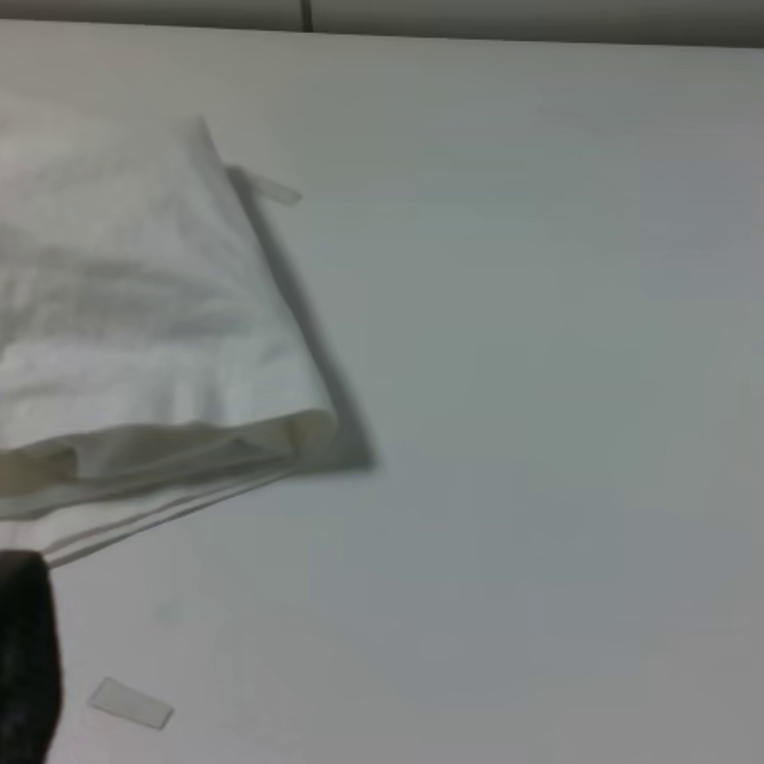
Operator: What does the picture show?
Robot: A folded white cloth lies on a pale, smooth surface with small pieces of what looks like clear tape, and a dark object shows at the lower left edge.
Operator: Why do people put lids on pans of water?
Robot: A lid traps heat, so the water boils faster.
Operator: fingertips to the tape strip at x=131, y=704, full move in tool frame pls
Roughly is fine.
Robot: Should be 10 cm to the left, 16 cm down and 17 cm forward.
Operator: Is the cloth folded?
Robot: Yes, it's folded.
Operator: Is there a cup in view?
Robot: No, there is no cup in view.
